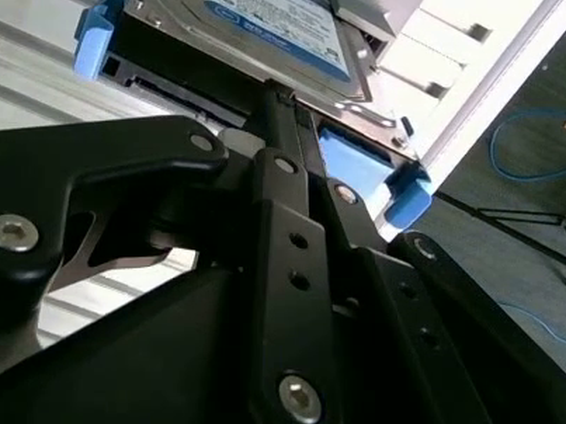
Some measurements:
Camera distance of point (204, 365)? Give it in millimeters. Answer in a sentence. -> The estimated depth of point (204, 365) from the camera is 73 millimeters.
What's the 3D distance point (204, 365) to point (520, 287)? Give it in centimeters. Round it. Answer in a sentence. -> A string stretched from point (204, 365) to point (520, 287) would measure 162 centimeters.
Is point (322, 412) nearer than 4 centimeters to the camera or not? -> No.
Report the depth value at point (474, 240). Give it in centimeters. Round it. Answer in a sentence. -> From the lens, point (474, 240) is about 146 centimeters away.
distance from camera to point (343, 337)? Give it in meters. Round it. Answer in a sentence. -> From where the picture was taken, point (343, 337) is about 0.09 meters away.
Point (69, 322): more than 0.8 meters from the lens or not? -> No.
